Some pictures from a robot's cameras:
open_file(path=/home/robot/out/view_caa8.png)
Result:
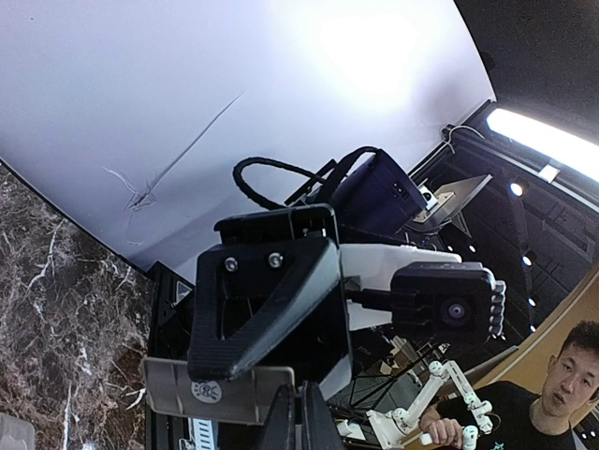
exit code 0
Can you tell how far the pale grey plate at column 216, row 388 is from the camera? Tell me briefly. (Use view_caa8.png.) Close to 9.7cm.
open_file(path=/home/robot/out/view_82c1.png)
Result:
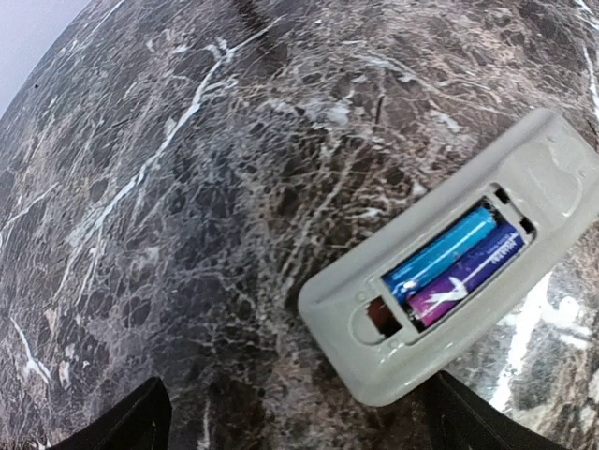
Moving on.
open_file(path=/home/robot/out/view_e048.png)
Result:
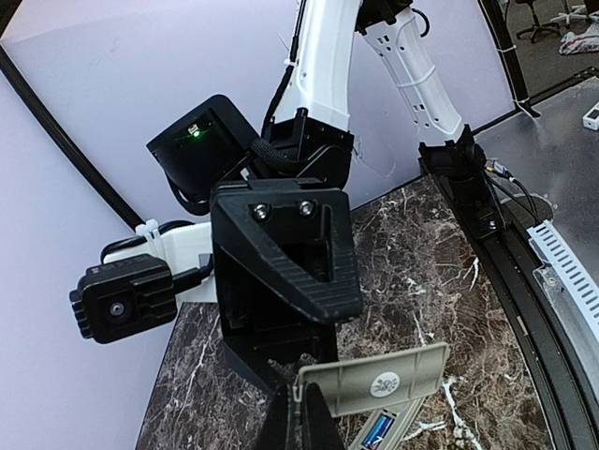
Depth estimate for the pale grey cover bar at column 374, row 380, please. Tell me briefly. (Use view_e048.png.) About 9.7cm from the camera.
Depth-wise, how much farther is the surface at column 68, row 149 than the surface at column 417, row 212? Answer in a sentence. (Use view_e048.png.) The surface at column 68, row 149 sits 14.5cm further back.
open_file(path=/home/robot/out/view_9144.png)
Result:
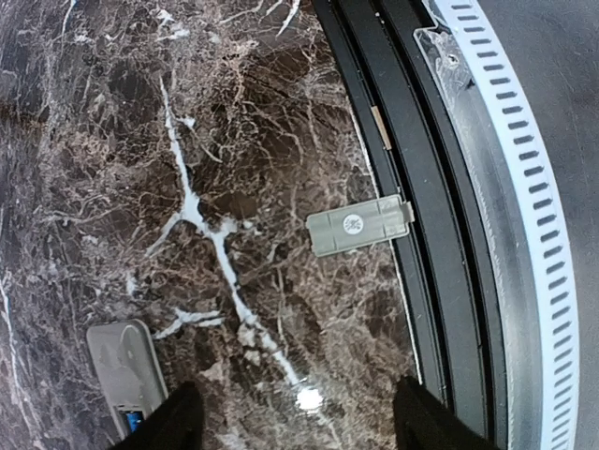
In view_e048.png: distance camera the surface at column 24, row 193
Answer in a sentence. It's 57.0cm away.
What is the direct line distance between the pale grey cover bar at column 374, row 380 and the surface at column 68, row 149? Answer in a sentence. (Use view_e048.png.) It comes to 92.8cm.
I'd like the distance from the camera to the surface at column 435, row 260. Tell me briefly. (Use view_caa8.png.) 15.3cm, roughly.
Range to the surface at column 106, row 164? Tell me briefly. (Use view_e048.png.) About 77.2cm.
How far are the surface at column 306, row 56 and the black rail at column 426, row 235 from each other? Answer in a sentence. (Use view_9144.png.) I'd say 13.5cm.
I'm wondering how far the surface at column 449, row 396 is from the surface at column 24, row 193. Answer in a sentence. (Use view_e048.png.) It comes to 89.3cm.
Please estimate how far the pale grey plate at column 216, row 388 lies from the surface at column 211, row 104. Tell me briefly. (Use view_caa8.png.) About 57.3cm, straight-line.
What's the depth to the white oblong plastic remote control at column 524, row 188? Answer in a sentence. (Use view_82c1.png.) That's 8.6cm.
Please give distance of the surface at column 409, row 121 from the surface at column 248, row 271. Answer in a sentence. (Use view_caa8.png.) It comes to 68.2cm.
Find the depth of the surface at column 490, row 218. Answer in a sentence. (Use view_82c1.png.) The camera is 8.8cm from the surface at column 490, row 218.
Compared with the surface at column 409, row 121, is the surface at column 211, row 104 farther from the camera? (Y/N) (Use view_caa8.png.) N.
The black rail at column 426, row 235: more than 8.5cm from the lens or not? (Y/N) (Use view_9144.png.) Y.
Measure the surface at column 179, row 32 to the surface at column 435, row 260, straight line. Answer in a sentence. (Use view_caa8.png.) It's about 57.8cm.
